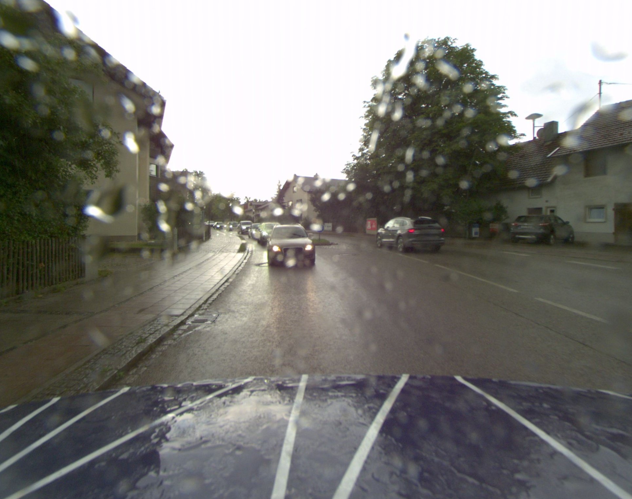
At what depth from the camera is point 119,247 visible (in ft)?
44.3

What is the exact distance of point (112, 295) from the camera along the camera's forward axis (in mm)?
6526

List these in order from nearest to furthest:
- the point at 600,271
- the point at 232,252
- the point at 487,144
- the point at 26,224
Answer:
the point at 26,224 → the point at 600,271 → the point at 232,252 → the point at 487,144

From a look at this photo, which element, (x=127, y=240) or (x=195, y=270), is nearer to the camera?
(x=195, y=270)

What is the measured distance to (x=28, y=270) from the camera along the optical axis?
5.51 meters

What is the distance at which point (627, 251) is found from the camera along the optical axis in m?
13.5

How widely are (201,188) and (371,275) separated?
207ft

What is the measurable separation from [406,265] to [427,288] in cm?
372

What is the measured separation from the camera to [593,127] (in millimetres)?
18974

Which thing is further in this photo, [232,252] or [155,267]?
[232,252]

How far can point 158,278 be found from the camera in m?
8.60

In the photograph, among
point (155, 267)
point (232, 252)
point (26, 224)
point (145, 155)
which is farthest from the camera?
point (145, 155)

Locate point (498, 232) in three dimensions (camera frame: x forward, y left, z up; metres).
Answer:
(20.27, -12.07, 1.22)

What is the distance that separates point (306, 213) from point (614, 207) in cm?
4180

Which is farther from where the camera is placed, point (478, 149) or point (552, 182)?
point (478, 149)

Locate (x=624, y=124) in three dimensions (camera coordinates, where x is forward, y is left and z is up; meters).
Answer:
(17.26, -17.69, 7.22)

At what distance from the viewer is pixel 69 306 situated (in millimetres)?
5641

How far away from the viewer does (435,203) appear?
2427 centimetres

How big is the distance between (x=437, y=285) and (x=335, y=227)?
2924 cm

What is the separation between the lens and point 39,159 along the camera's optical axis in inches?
206

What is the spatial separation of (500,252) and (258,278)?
11.6 m

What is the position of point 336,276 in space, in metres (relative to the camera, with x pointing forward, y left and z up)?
(8.97, -0.57, -0.79)

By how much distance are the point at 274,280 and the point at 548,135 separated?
1007 inches
